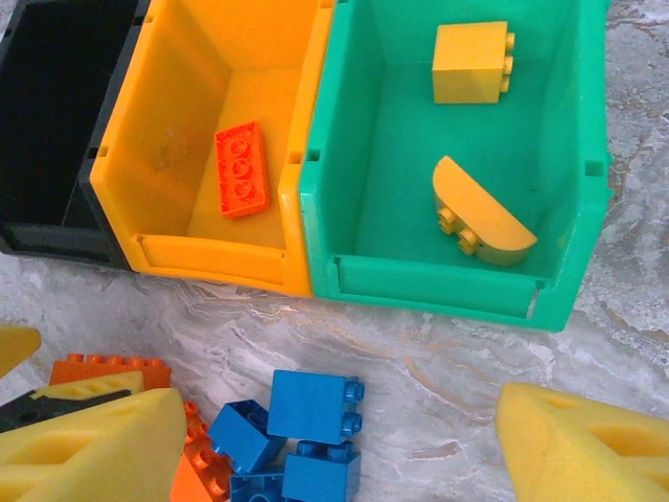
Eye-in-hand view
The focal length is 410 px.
Pushing the black bin located at (52, 126) leftward: does that bring it nearer the image centre?
Answer: No
From the camera's own point of view, is the orange-yellow bin located at (209, 261) toward its left or right?
Answer: Left
If the camera rolled a full turn around its lens axis, which side of the image would the orange-yellow bin located at (209, 261) be on, left or right?
Answer: Left
